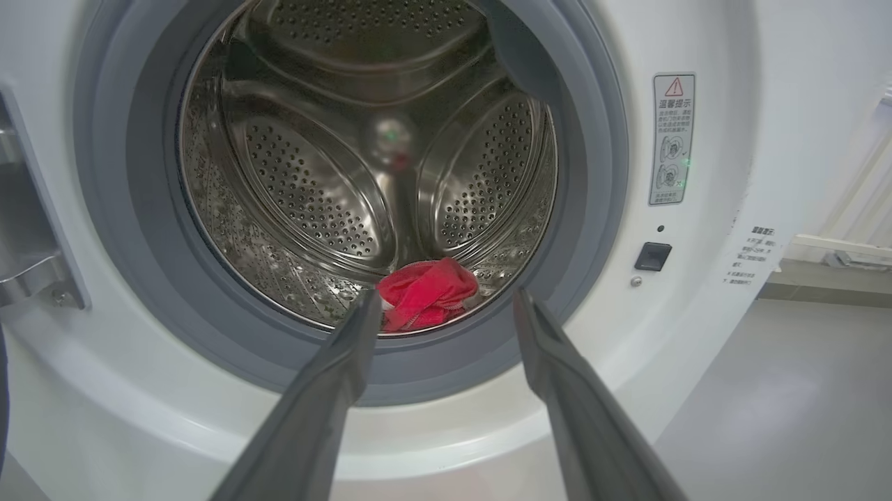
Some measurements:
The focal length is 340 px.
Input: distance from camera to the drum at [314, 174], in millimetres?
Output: 507 mm
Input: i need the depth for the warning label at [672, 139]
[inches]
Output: 7.9 in
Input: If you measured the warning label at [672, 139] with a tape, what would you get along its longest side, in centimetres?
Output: 8.1 cm
